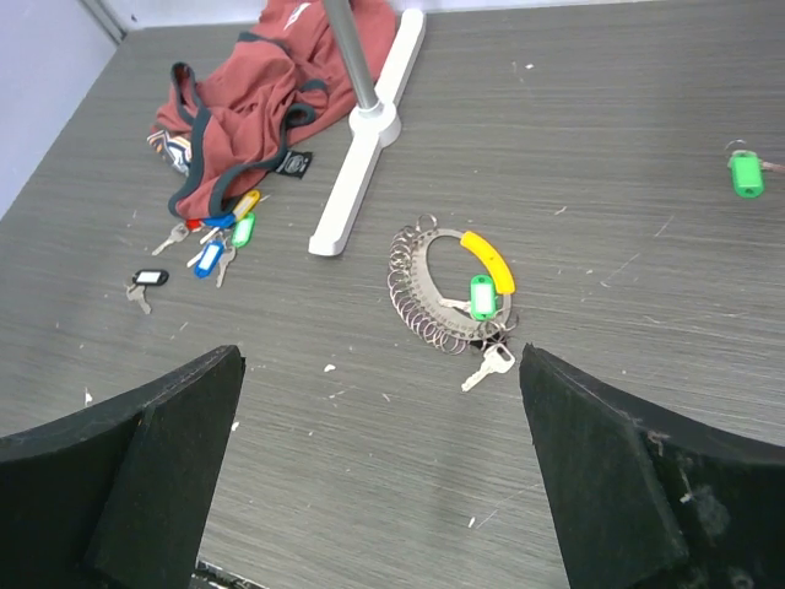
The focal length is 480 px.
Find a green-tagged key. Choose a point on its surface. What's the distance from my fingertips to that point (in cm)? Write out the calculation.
Where the fingertips would meet: pixel (378, 357), depth ~ 14.9 cm
Green-tagged key: pixel (243, 230), depth ~ 56.1 cm
Ahead = object depth - fingertip depth = 56.1 - 14.9 = 41.2 cm
Right of the fingertips ~ -16.4 cm
Down from the fingertips ~ -9.9 cm
Total distance = sqrt(ahead**2 + right**2 + down**2) = sqrt(41.2**2 + (-16.4)**2 + (-9.9)**2) = 45.4 cm
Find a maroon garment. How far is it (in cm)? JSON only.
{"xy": [282, 88], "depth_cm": 57.7}
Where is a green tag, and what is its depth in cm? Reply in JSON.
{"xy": [483, 291], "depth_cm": 45.0}
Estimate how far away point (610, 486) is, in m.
0.091
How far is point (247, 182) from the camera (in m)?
0.582
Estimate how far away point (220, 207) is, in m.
0.556
